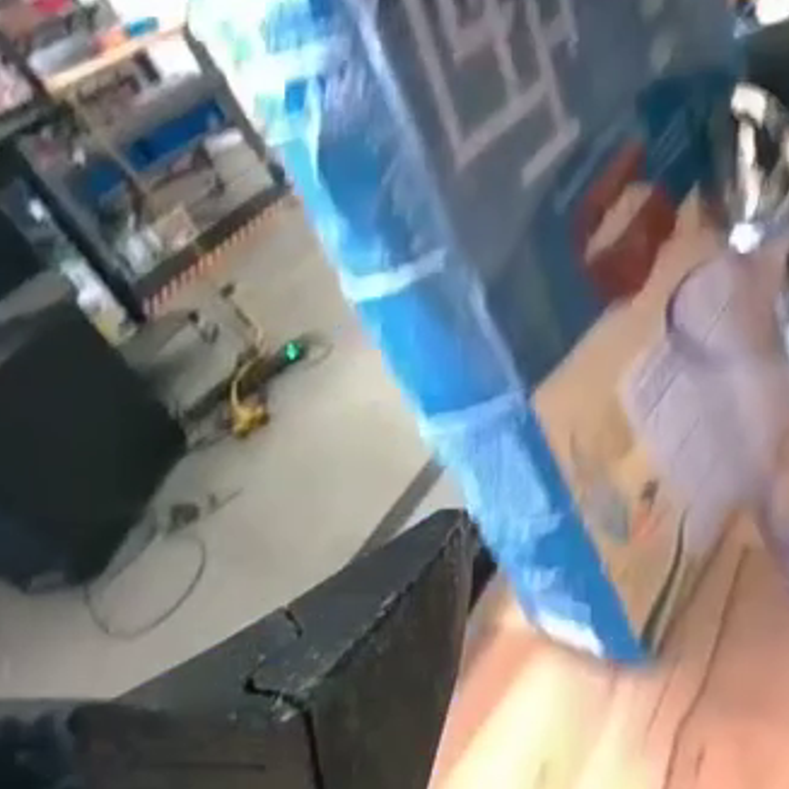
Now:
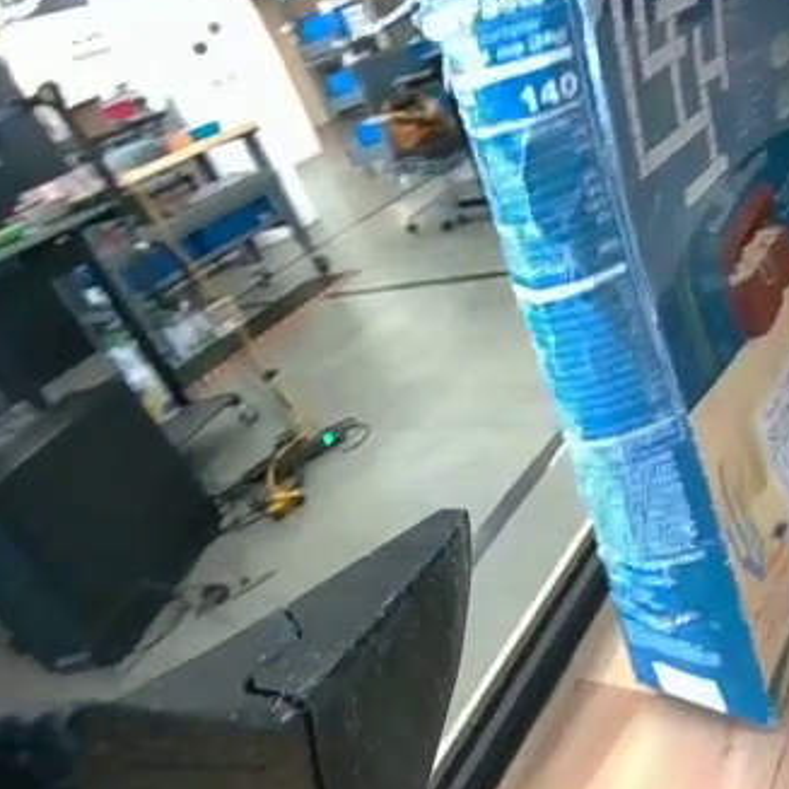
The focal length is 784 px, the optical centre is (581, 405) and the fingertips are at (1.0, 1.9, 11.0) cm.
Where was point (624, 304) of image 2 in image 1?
[447, 290]
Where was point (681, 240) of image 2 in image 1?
[520, 216]
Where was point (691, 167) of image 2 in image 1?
[530, 140]
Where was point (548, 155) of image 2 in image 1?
[343, 149]
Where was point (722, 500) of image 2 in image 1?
[574, 469]
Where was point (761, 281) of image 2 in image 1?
[628, 244]
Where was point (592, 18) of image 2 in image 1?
[369, 6]
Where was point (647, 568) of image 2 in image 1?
[508, 534]
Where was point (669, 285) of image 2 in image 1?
[505, 265]
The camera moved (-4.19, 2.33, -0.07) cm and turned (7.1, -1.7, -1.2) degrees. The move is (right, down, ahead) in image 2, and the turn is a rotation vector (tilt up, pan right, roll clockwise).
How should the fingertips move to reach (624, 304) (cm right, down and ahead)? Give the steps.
Same point in image 1: (447, 290)
Lens distortion: small
Without the rotation = (447, 290) rotated by (-7.1, 1.7, 1.2) degrees = (474, 386)
Shift in x = 474 - 624 = -150 px
Pixels from centre = 474 - 581 = -107 px
Depth = (focal length · move right - pixels from centre · move ahead) / shift = (784 · (-4.19) - (-107) · (-0.07)) / (-150) = (-3284.96 - 7.49) / (-150) = -3292.45 / (-150) = 21.9 cm
Right of the camera = (x - centre x) · depth / focal length = (624 - 581) · 21.9 / 784 = 1.2 cm
Down from the camera = (y - centre y) · depth / focal length = (304 - 405) · 21.9 / 784 = -2.8 cm
From the fingertips = (right, down, depth) - fingertips = (1.2, -2.8, 21.9) - (1.0, 1.9, 11.0) = (0.2, -4.7, 10.9) cm
Is that point where the fingertips would close? no
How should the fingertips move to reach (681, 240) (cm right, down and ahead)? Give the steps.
Same point in image 1: (520, 216)
Lens distortion: small
Without the rotation = (520, 216) rotated by (-7.1, 1.7, 1.2) degrees = (547, 316)
Shift in x = 547 - 681 = -134 px
Pixels from centre = 547 - 581 = -34 px
Depth = (focal length · move right - pixels from centre · move ahead) / shift = (784 · (-4.19) - (-34) · (-0.07)) / (-134) = (-3284.96 - 2.38) / (-134) = -3287.34 / (-134) = 24.5 cm
Right of the camera = (x - centre x) · depth / focal length = (681 - 581) · 24.5 / 784 = 3.1 cm
Down from the camera = (y - centre y) · depth / focal length = (240 - 405) · 24.5 / 784 = -5.2 cm
From the fingertips = (right, down, depth) - fingertips = (3.1, -5.2, 24.5) - (1.0, 1.9, 11.0) = (2.1, -7.1, 13.5) cm
Is that point where the fingertips would close? no
